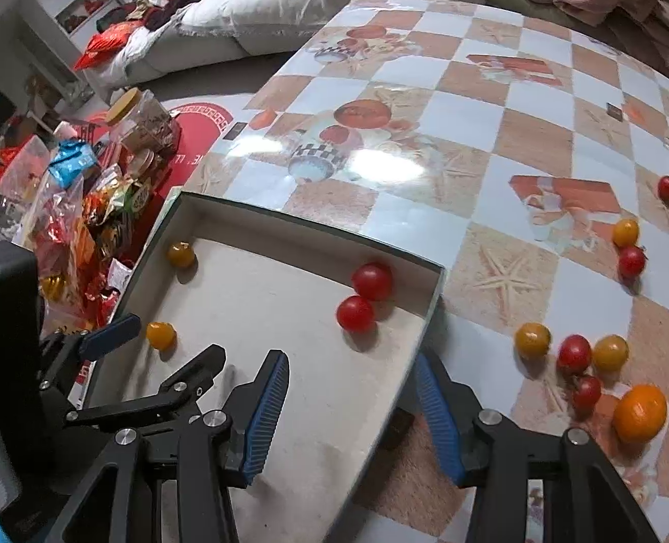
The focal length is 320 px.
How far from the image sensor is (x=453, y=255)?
0.186m

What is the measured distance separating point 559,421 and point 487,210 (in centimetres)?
14.3

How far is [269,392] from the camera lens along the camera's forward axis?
3.78 inches

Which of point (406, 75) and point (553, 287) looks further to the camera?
point (406, 75)

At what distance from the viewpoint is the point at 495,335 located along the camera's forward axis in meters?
0.162

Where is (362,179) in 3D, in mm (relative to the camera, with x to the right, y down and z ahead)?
(20, -69, 226)

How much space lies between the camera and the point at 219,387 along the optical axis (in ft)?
0.624

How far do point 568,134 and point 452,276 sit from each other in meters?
0.173

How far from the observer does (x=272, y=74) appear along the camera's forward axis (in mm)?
1261

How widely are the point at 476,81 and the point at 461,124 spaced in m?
0.071

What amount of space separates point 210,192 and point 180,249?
70 millimetres

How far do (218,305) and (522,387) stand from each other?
0.206 metres

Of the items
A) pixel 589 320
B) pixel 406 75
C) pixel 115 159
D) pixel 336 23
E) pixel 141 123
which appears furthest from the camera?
pixel 115 159

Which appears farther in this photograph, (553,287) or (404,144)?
(404,144)

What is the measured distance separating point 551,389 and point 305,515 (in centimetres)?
16.3

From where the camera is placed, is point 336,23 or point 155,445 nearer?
point 155,445

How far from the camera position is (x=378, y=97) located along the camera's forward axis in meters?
0.257

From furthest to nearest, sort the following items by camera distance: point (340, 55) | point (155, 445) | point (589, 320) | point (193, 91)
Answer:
point (193, 91), point (340, 55), point (589, 320), point (155, 445)

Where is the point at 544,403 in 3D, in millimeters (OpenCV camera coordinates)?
(119, 75, 138)

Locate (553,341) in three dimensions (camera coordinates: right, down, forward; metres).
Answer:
(0.128, 0.041, 0.149)

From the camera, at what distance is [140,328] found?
8.20 inches

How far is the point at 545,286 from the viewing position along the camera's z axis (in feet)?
0.532

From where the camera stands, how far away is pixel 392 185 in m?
0.217
